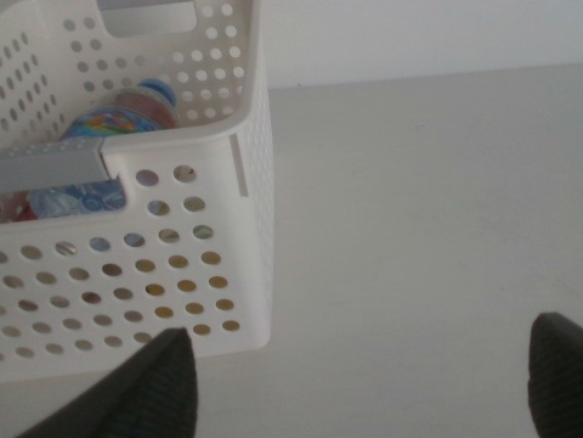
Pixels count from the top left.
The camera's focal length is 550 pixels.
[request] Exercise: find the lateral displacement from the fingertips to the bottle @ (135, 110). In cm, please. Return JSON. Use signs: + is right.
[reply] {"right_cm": -14.6}
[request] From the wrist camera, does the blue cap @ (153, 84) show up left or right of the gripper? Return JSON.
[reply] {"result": "left"}
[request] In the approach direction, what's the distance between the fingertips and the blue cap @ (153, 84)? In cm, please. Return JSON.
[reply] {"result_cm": 35.2}
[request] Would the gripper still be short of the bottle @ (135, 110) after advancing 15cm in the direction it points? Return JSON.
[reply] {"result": true}
